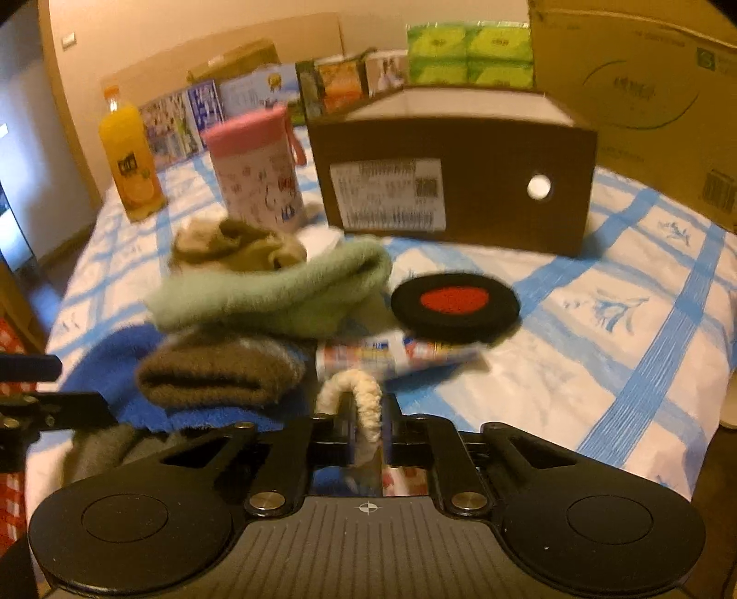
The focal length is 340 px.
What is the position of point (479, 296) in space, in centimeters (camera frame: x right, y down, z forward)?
(7.8, -1.6, 23.3)

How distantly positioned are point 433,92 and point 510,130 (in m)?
0.358

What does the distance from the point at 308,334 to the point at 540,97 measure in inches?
20.63

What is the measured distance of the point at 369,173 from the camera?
0.927 ft

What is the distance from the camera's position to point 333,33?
1474 mm

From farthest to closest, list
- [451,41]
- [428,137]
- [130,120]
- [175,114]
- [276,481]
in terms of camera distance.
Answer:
[175,114] → [451,41] → [130,120] → [428,137] → [276,481]

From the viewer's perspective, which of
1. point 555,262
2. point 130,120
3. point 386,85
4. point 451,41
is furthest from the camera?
point 386,85

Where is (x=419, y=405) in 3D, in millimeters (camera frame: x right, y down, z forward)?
(29, 49, 188)

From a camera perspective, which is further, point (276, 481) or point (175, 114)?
point (175, 114)

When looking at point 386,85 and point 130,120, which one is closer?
point 130,120

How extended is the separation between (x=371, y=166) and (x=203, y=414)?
235 mm

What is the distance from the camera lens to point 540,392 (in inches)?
7.04

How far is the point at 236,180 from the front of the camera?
11.94 inches

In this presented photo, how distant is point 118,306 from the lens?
0.315 m

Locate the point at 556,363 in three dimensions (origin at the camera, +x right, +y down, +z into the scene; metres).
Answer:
(0.118, 0.028, 0.192)

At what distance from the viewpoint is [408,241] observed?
31.2 cm

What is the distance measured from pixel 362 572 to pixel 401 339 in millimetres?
189

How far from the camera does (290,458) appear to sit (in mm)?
73

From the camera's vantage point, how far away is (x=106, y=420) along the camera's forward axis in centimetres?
17.7

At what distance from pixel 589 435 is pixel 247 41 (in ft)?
6.585

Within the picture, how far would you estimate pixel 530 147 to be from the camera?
219 mm

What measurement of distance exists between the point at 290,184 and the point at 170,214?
1.017 feet
